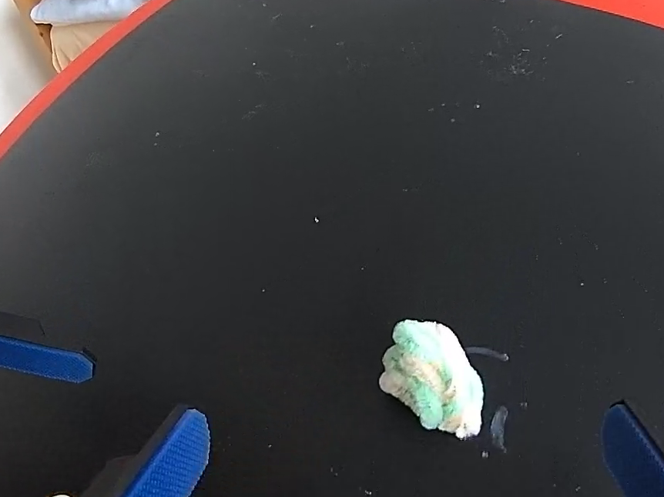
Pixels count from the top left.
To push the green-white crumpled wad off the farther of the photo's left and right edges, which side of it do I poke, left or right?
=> right
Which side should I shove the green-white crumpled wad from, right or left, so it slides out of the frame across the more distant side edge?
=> right
